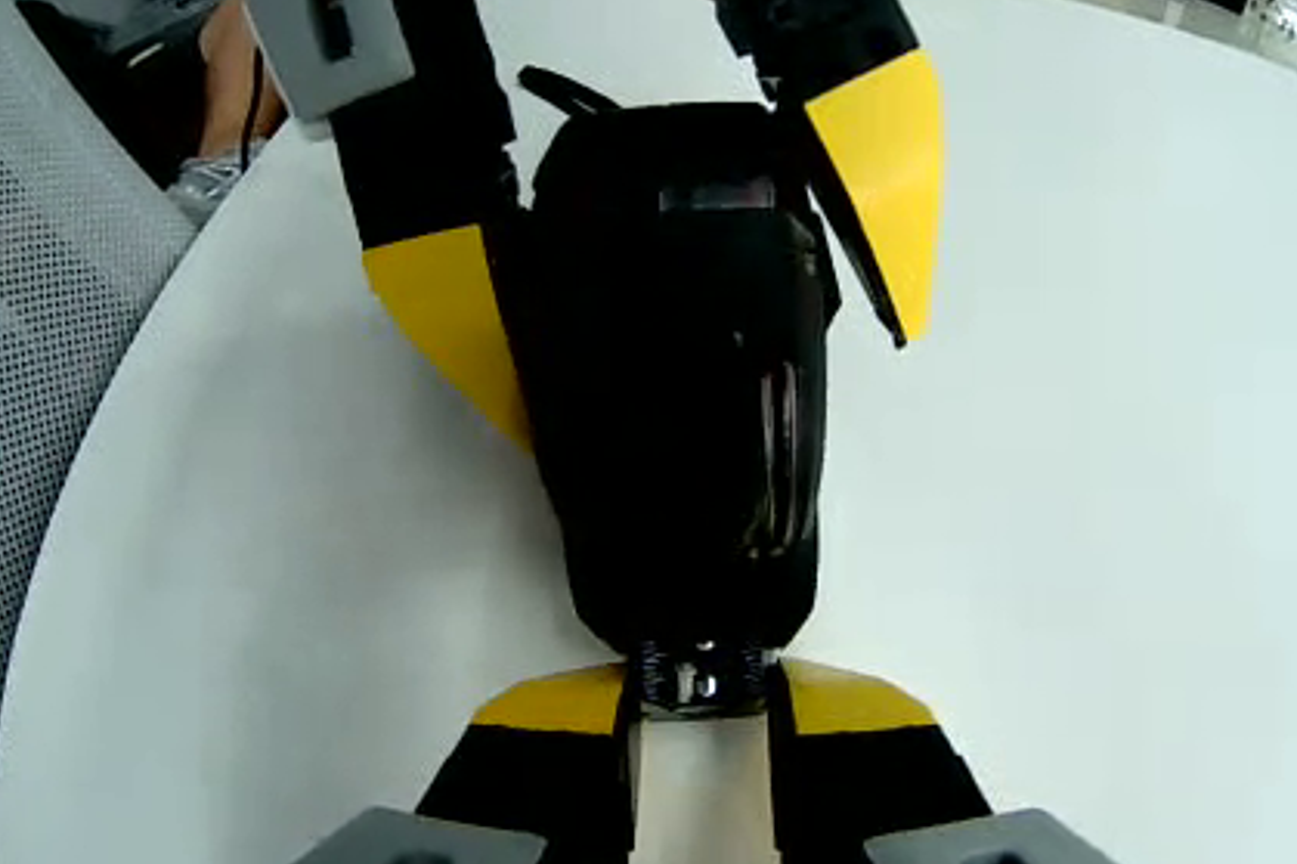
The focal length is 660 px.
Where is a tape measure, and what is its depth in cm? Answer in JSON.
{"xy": [685, 370], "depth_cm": 9.1}
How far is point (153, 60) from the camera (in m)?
0.67
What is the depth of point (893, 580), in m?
0.14
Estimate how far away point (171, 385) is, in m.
0.18
